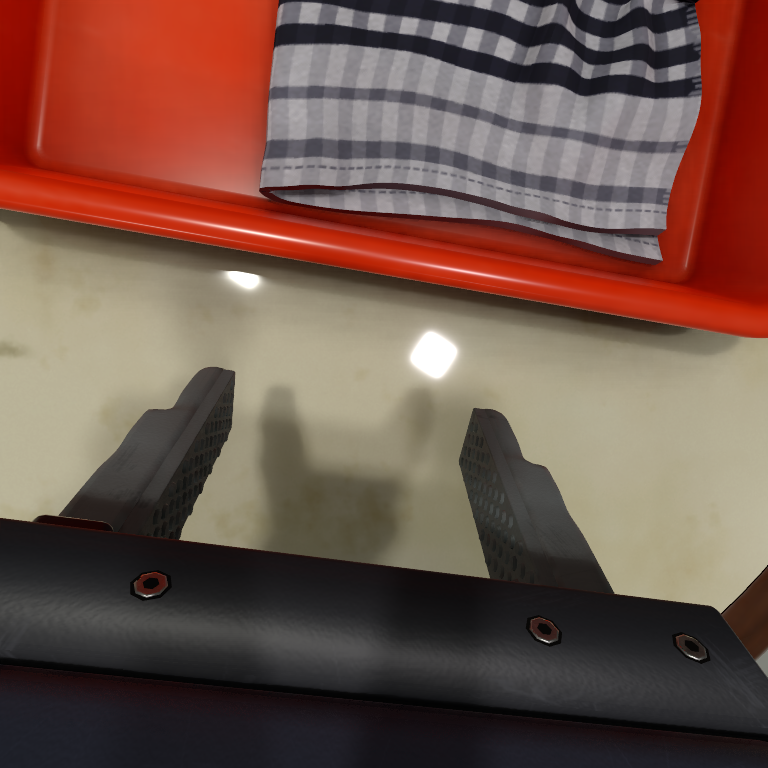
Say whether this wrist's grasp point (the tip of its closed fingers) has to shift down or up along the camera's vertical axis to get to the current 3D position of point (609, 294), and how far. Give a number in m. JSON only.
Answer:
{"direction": "up", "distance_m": 0.040}

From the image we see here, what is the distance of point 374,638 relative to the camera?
0.211 feet

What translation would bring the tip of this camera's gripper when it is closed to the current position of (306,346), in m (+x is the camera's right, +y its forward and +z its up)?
(-0.022, 0.055, 0.026)

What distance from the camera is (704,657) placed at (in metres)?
0.071

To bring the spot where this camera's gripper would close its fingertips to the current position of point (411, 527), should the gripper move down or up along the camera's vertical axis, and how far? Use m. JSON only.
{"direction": "down", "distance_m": 0.051}

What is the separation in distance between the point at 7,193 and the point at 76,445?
9.8 centimetres

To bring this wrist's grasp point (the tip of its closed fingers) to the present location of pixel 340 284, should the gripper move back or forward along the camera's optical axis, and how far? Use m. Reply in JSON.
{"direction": "forward", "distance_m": 0.054}

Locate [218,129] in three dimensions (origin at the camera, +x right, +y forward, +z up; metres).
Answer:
(-0.064, 0.207, 0.098)

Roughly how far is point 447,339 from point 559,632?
161 millimetres

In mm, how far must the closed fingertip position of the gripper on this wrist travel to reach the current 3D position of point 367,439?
62

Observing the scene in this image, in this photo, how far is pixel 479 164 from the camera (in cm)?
20.9

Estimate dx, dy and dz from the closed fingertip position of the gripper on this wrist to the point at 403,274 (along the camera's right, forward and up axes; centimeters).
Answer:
(1.6, 1.0, 4.6)

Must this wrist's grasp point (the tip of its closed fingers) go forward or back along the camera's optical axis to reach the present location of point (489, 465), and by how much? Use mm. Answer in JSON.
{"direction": "back", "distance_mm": 25}

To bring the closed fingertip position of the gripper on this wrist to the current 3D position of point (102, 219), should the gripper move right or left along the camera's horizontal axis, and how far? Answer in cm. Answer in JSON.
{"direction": "left", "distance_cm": 7.6}

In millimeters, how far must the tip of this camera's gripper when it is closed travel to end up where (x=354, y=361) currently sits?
60

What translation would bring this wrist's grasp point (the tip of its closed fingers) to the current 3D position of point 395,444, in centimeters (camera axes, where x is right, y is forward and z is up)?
(1.5, 6.1, -1.5)

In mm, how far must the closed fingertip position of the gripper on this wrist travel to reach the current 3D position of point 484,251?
88

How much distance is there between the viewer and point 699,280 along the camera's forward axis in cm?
21.9

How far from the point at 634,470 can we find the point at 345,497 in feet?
0.417

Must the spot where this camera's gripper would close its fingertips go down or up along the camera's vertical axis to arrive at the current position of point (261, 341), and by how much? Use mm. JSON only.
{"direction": "up", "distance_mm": 27}
